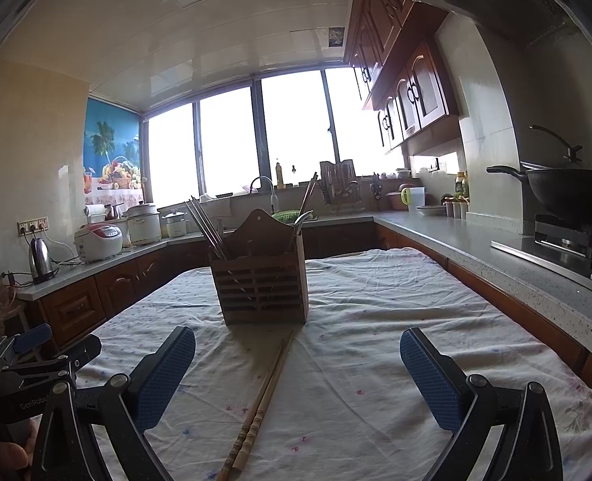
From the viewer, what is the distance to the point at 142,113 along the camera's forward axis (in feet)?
6.601

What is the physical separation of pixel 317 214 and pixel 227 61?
152.9cm

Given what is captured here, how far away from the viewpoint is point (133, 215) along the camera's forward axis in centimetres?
146.7

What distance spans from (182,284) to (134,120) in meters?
2.366

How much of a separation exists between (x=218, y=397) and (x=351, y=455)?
5.74 inches

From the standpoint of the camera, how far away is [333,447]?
0.450ft

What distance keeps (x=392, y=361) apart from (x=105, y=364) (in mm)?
403

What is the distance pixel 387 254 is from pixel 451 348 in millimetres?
454

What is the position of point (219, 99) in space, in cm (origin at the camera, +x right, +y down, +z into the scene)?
(-71.6, -133.7, 197.5)

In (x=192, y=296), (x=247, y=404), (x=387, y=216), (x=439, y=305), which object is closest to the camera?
(x=247, y=404)

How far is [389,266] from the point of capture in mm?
564

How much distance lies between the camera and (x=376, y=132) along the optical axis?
191.6 centimetres

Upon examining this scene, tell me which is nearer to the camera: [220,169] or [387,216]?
[387,216]

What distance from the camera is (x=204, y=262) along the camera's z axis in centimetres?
155.8

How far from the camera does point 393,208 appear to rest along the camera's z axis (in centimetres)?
169.7

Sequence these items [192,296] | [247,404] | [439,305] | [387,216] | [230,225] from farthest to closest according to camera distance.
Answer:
1. [230,225]
2. [387,216]
3. [192,296]
4. [439,305]
5. [247,404]

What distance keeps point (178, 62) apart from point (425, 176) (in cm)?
214.5

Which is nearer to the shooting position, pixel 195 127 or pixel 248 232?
pixel 248 232

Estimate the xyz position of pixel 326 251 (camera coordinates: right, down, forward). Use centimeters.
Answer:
(17.7, 6.3, 143.9)

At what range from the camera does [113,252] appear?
3.606 ft

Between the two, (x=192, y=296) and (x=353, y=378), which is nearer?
(x=353, y=378)

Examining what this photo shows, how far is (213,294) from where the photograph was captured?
504 mm

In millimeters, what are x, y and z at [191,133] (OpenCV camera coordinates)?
(-996, -1042, 2052)
